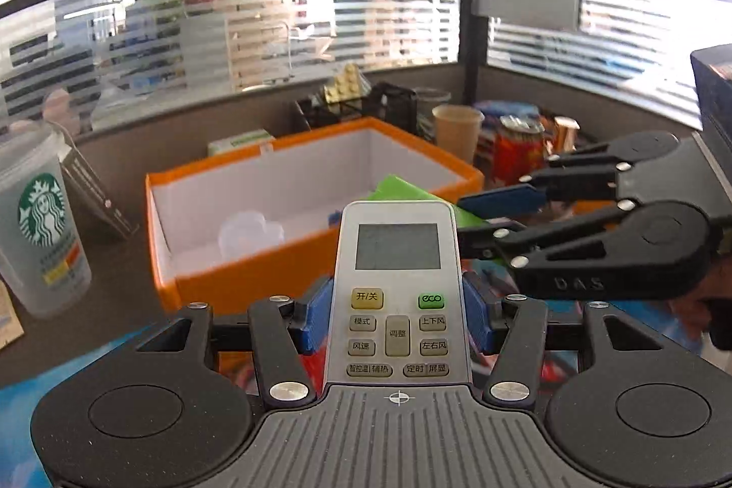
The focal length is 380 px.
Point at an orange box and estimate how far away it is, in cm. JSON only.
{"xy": [297, 179], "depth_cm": 44.8}
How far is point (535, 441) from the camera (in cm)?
4.5
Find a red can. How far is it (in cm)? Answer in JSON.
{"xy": [519, 154], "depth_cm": 44.1}
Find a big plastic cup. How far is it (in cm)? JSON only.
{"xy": [457, 124], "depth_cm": 52.8}
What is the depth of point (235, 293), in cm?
23.1
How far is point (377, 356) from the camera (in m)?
0.117
